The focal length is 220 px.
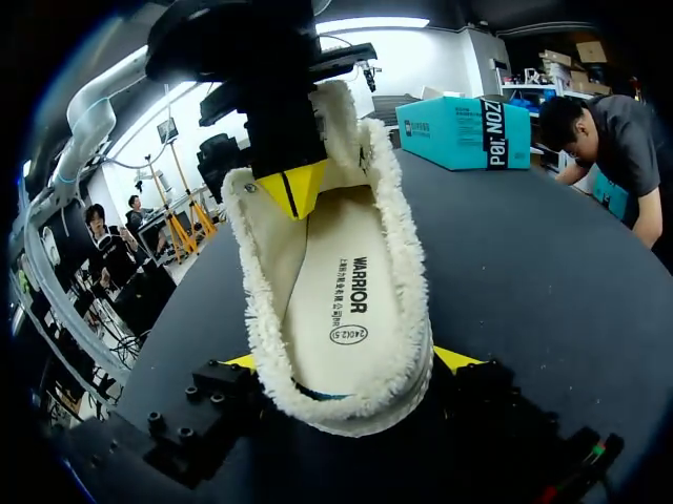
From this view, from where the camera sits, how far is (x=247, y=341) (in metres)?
0.139

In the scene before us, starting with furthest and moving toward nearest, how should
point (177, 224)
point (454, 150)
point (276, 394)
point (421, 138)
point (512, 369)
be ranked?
point (177, 224) → point (421, 138) → point (454, 150) → point (512, 369) → point (276, 394)

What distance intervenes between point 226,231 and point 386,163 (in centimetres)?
32.2

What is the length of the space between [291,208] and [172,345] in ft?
0.541

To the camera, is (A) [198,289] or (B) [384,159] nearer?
(B) [384,159]

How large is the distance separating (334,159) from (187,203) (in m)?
3.491

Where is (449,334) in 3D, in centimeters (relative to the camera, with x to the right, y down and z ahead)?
(5.8, 4.0, 11.6)

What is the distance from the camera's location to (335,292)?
110 millimetres

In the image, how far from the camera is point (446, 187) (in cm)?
29.7

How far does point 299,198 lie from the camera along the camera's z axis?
0.137 m

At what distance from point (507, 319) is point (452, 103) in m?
0.377

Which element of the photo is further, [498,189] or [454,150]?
[454,150]

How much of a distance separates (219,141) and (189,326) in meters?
1.914

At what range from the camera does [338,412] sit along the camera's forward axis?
0.203ft

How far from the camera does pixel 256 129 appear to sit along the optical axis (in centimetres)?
11.9

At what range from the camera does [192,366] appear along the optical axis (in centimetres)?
12.4

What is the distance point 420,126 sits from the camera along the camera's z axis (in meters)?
0.430

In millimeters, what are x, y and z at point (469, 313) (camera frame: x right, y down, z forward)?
(76, 29, 124)

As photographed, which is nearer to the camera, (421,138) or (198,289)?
(198,289)

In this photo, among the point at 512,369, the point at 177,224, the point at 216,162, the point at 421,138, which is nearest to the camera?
the point at 512,369

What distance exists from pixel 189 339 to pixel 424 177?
0.397m

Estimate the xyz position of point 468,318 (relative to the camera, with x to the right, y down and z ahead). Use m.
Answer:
(0.073, 0.032, 0.121)

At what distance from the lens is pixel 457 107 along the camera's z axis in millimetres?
286
